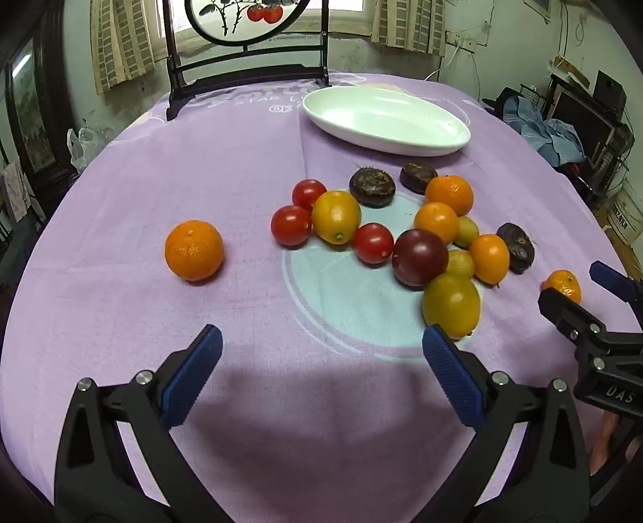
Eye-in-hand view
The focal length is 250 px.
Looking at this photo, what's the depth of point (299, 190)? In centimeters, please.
19.3 cm, roughly.
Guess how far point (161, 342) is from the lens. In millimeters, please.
About 132 mm.
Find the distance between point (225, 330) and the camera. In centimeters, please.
The depth is 14.2 cm.
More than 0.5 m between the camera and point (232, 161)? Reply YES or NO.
NO
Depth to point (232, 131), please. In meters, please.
Looks like 0.306 m.
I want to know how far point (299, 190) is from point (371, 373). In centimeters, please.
Around 14.3 cm, point to point.
